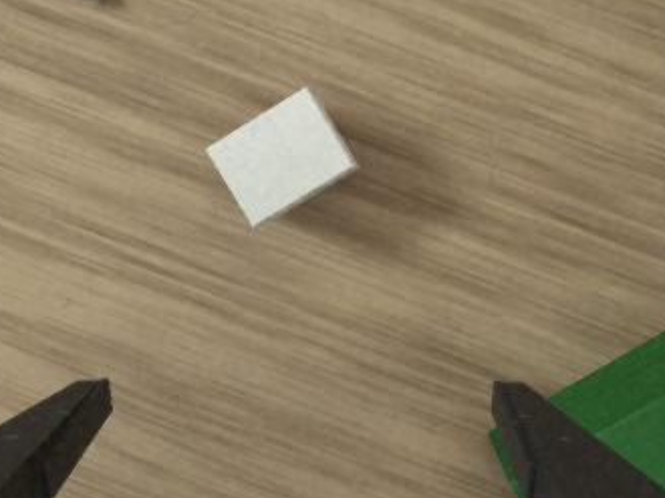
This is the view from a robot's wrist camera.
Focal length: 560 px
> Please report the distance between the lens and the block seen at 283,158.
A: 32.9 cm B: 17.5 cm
B
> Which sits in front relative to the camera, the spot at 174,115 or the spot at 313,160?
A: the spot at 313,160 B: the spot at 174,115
A
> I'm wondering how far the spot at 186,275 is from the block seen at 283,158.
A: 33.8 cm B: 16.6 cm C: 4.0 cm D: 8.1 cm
D
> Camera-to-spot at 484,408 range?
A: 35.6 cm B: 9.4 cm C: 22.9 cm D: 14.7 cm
C
